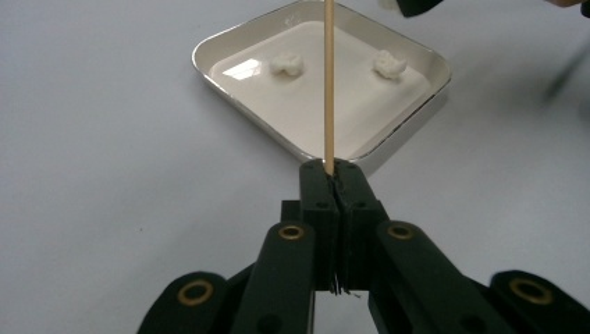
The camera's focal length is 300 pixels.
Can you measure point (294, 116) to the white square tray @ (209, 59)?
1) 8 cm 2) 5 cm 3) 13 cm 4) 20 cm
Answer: 1)
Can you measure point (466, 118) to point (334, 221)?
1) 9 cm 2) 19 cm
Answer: 2)
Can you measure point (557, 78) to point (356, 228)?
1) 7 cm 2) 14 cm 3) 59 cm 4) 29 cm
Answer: 4)
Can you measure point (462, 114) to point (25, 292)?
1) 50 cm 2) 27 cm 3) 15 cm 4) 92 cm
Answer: 2)
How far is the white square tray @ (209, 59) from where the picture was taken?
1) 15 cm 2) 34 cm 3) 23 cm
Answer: 3)
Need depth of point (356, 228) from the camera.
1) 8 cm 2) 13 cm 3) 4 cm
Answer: 1)
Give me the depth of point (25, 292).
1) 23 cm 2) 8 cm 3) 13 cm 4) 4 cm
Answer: 3)
